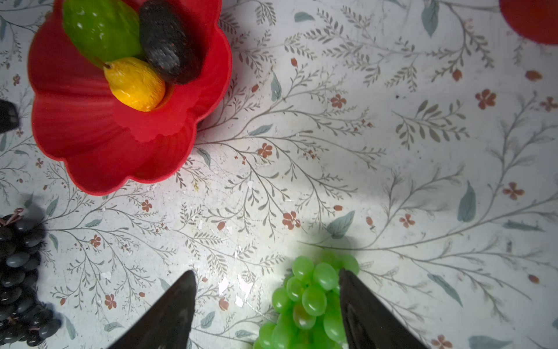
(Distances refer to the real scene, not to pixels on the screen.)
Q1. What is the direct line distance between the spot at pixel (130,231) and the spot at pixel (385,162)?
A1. The Euclidean distance from the spot at pixel (130,231) to the spot at pixel (385,162) measures 30.5 cm.

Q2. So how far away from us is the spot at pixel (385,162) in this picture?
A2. From the viewpoint of this photo, the spot at pixel (385,162) is 19.1 cm away.

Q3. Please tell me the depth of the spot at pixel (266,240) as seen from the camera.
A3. The estimated depth of the spot at pixel (266,240) from the camera is 21.1 cm.

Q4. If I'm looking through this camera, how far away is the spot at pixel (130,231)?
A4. The spot at pixel (130,231) appears at a camera distance of 24.7 cm.

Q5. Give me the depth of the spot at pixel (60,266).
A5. The spot at pixel (60,266) lies at roughly 26.6 cm from the camera.

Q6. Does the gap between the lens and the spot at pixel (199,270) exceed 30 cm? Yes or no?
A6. no

